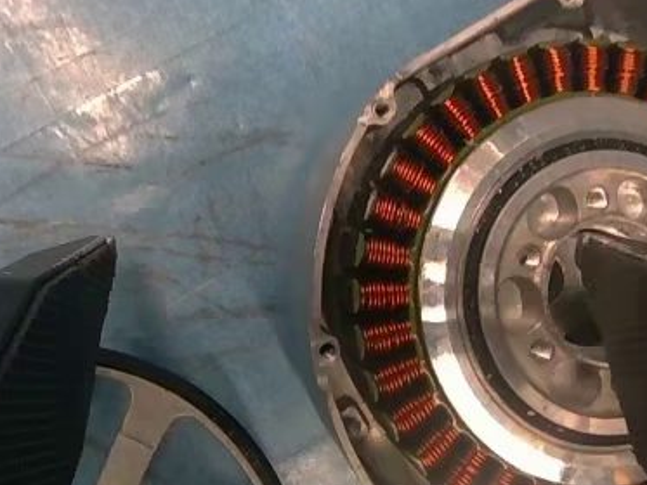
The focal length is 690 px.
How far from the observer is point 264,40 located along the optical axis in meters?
0.127

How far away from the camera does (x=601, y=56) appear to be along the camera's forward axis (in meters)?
0.106

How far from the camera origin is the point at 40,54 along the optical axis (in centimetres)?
11.7

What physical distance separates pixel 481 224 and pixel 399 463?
3.7 cm

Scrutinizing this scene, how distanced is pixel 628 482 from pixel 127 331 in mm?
84

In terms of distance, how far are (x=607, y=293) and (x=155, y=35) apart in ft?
0.283

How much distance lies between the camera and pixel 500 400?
4.20 inches

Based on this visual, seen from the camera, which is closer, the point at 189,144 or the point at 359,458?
the point at 359,458

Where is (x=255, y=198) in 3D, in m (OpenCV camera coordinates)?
(-0.013, -0.008, 0.128)

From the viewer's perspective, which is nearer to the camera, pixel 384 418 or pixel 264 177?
pixel 384 418

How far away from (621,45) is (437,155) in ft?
0.109

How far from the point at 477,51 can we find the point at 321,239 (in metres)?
0.039

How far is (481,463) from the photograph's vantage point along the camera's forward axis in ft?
0.350

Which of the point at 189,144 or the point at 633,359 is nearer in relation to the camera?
the point at 633,359

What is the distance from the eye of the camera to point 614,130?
107 mm

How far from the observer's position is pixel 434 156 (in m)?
0.104

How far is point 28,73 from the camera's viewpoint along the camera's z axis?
0.384 feet

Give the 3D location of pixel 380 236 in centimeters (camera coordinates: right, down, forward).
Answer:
(0.8, -0.1, 10.5)

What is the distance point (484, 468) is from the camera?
0.350 feet

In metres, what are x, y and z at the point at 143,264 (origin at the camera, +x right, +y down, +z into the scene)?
(-0.033, 0.004, 0.123)

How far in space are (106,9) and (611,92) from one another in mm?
87
